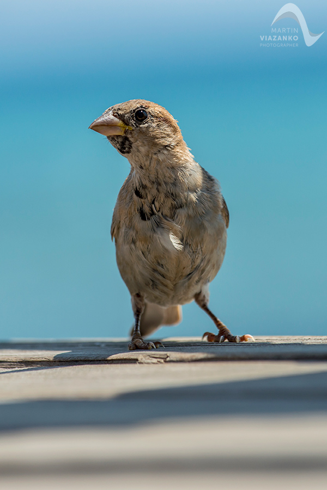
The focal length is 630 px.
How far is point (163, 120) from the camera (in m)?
0.26
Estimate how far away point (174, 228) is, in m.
0.25
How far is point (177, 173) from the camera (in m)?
0.26
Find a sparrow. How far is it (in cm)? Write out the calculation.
Pixel: (163, 221)
Edge pixels: (139, 99), (209, 341)
Apparent size = √((209 − 139)² + (341 − 99)²) = 252 px
Physical size ≈ 10.3 cm
Distance = focal length × physical size / apparent size = 630 × 10.3 / 252 = 25.8 cm
